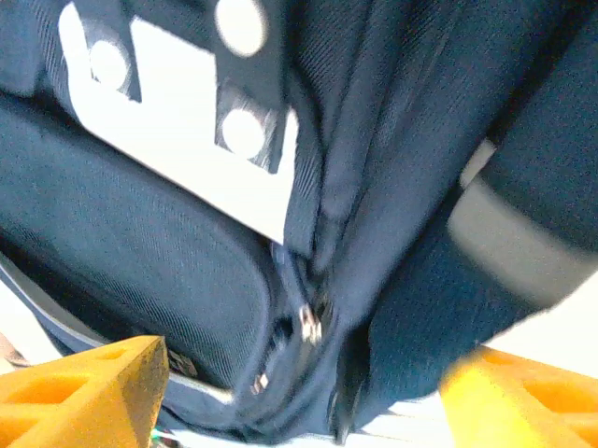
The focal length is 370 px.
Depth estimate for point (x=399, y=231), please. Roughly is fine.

Somewhere near 92 mm.

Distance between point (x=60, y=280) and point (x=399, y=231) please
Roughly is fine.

Estimated: 212 mm.

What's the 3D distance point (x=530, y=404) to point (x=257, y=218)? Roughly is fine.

My estimate is 87 mm.

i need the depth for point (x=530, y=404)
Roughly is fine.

Approximately 62 mm.

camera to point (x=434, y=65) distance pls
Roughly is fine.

I'd estimate 78 mm.

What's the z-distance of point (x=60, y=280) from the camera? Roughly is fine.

About 217 mm from the camera.

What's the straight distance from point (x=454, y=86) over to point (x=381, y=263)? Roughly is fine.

roughly 46 mm

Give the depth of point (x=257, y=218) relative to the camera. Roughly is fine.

It's 123 mm away.

